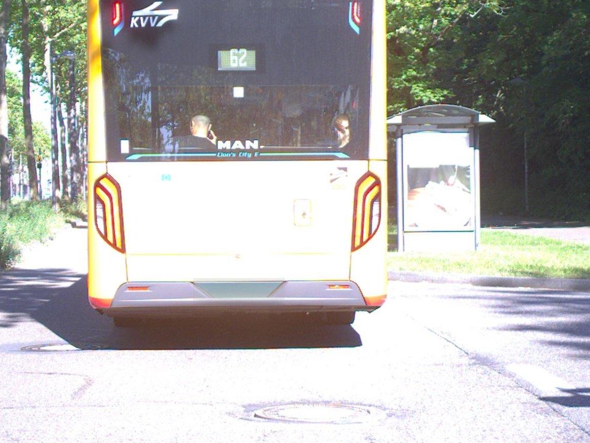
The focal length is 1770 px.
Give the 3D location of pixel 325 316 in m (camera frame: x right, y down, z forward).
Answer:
(0.26, 0.81, 15.28)

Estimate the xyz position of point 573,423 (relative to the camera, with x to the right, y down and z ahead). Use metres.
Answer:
(1.71, 1.23, 11.01)

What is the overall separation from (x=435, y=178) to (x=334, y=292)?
18.5m

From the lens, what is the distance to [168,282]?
1438 centimetres

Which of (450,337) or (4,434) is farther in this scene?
(450,337)

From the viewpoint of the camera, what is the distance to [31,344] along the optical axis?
16.1 m

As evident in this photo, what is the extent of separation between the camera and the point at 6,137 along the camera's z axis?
130ft

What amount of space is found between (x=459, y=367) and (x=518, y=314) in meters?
4.85

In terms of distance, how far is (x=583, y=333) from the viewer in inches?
656

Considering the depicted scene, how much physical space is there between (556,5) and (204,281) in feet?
118

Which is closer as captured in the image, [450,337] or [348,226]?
[348,226]

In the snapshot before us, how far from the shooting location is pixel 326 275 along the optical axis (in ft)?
47.3

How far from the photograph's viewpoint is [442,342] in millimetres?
15909

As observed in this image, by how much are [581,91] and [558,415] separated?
1543 inches

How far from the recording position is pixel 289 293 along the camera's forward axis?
14.4 m

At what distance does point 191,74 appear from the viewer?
47.0 feet

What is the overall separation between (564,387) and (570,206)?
4286 centimetres

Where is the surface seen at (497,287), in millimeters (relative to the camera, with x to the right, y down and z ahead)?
(2688, 867, 23756)

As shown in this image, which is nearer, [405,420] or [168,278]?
[405,420]

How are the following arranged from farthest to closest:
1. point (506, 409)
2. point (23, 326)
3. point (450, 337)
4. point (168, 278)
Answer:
point (23, 326) > point (450, 337) > point (168, 278) > point (506, 409)

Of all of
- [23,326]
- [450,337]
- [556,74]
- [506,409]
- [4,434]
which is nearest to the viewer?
[4,434]

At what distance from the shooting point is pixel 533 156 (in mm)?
64113

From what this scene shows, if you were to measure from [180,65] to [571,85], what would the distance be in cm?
3831
